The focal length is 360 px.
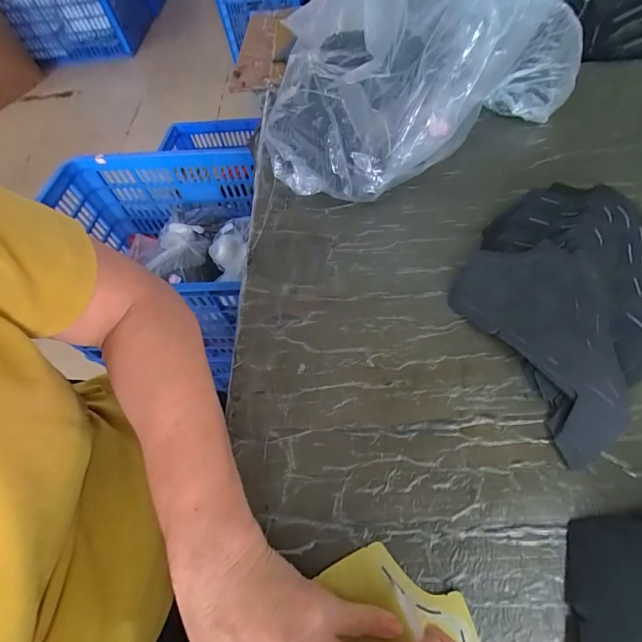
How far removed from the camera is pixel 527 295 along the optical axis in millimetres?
313

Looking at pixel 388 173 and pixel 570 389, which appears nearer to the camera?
pixel 570 389

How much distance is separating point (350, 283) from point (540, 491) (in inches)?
9.63

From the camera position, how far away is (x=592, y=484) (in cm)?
26.2

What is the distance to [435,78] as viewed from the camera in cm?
31.7

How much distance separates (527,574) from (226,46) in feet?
8.196

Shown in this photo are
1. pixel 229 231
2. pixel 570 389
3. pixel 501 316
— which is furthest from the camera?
pixel 229 231

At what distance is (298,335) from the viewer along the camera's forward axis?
1.155 feet

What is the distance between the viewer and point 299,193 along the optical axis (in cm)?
45.0

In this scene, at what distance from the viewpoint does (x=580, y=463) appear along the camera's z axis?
0.268 m

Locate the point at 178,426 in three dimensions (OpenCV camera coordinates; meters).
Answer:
(-0.093, 0.070, 0.247)

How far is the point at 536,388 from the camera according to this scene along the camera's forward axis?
30.1cm

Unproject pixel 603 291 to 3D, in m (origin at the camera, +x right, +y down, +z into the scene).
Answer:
(0.252, -0.027, 0.302)

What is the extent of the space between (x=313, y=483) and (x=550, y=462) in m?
0.187

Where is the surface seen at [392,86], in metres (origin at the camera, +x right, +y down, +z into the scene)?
(0.074, -0.242, 0.361)

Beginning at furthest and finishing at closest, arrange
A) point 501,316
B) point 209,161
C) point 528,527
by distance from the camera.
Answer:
point 209,161 > point 501,316 > point 528,527

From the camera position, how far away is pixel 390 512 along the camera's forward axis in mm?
271

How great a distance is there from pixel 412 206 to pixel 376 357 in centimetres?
20.3

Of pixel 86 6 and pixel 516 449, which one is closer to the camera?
pixel 516 449

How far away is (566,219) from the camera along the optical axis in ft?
1.101

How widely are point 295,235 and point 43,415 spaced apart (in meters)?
0.283

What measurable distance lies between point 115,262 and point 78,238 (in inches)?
1.43

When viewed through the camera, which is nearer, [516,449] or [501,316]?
[516,449]
